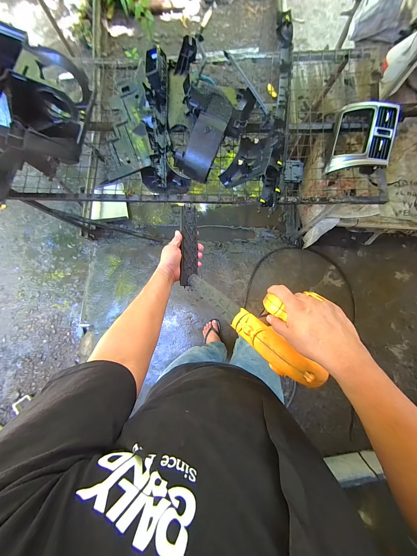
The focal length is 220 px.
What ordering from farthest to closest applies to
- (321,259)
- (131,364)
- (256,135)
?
1. (321,259)
2. (256,135)
3. (131,364)

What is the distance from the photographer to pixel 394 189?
116.3cm

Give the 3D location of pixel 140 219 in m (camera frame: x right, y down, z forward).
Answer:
(-0.503, -0.436, 1.657)

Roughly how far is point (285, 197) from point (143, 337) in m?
0.78

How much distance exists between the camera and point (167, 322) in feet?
4.79

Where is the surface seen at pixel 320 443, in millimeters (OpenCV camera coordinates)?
(647, 956, 1288)

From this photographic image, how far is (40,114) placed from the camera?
2.326 feet

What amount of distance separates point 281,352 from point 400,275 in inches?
57.34

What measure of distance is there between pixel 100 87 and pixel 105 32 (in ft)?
1.91

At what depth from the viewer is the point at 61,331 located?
1.69m

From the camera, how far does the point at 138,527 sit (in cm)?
16.2

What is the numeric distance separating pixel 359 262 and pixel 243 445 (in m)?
1.51

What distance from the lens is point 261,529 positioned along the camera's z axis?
0.18 meters

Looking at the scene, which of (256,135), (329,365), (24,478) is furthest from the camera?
(256,135)

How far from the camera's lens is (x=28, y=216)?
1.73m

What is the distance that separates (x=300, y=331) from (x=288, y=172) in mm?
796

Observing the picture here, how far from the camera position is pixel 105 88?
1.51 metres

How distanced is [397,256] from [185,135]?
1444mm

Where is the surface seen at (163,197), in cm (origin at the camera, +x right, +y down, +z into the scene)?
(-18.6, -33.3, 92.1)

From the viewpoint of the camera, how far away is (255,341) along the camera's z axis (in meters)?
0.43

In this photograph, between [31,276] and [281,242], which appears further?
[31,276]

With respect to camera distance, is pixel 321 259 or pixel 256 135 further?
pixel 321 259

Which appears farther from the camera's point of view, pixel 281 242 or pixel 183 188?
pixel 281 242
